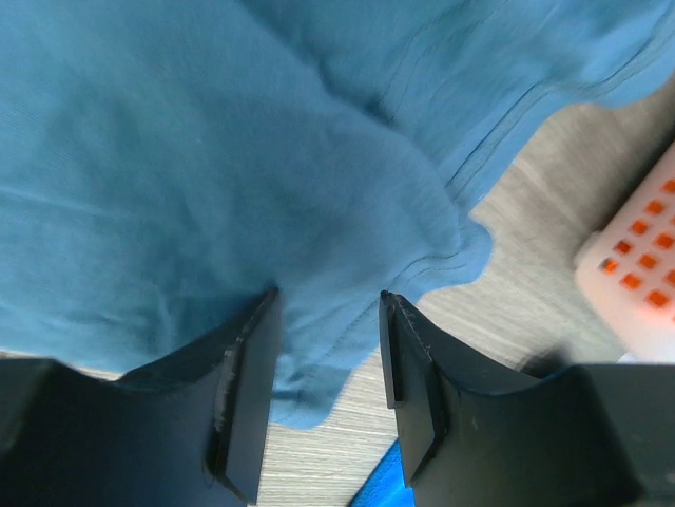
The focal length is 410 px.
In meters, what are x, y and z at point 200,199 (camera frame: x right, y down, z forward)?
(-0.040, -0.015, 0.119)

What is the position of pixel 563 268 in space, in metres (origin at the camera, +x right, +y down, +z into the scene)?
(0.120, 0.008, 0.220)

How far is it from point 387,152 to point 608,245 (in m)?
0.132

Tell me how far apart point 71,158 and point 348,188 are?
0.253 ft

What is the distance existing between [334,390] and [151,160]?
124 mm

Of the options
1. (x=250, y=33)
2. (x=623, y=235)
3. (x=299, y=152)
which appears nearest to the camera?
(x=250, y=33)

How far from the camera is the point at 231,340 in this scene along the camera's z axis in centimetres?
9.6

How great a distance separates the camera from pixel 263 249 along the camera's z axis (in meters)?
0.134

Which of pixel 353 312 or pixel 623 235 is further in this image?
pixel 623 235

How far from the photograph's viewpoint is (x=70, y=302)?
0.118 metres

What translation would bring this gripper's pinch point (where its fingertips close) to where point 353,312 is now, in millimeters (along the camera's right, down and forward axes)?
(9, 5, 14)

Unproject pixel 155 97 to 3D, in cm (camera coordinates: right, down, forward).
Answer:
(-4.6, -3.9, 10.2)

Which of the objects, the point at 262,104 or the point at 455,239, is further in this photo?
the point at 455,239

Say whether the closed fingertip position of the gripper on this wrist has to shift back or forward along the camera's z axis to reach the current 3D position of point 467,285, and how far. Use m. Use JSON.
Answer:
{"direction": "forward", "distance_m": 0.046}

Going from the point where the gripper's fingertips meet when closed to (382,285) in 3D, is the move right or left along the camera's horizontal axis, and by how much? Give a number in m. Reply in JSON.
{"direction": "right", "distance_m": 0.020}

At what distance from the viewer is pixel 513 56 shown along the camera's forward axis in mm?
135

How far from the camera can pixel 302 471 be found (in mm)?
228

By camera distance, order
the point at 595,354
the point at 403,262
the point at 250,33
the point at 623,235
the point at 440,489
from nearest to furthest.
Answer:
1. the point at 440,489
2. the point at 250,33
3. the point at 403,262
4. the point at 623,235
5. the point at 595,354

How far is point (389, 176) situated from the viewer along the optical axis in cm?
13.8

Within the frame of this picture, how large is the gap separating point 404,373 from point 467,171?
0.082 meters

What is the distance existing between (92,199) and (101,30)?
0.135 feet

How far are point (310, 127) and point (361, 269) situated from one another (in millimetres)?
55

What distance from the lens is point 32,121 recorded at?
95 mm

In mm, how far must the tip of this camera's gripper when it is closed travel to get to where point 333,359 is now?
36

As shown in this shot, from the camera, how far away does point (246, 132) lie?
115 mm

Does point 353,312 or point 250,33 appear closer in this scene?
point 250,33

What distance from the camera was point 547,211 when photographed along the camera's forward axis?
19.0 cm
